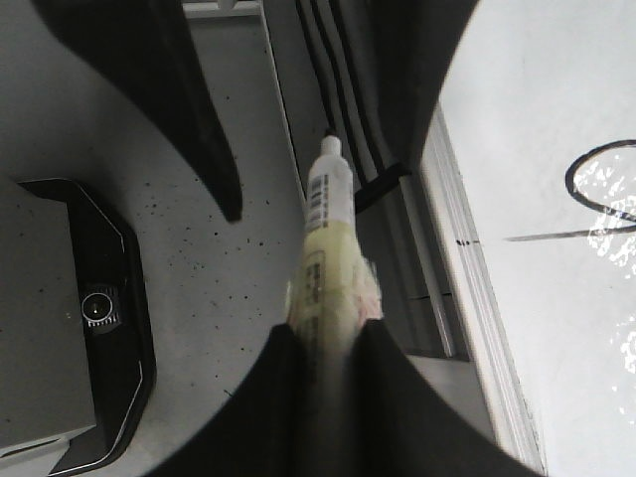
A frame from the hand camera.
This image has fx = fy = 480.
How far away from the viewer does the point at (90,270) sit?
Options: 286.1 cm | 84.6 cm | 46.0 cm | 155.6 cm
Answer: 84.6 cm
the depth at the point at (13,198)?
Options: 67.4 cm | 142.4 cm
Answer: 67.4 cm
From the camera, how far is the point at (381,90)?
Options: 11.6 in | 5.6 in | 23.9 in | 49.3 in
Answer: 5.6 in
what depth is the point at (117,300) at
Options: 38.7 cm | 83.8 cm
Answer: 83.8 cm
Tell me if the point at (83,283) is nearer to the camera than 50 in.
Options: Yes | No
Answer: Yes
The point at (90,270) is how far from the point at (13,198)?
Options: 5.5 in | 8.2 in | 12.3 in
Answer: 8.2 in
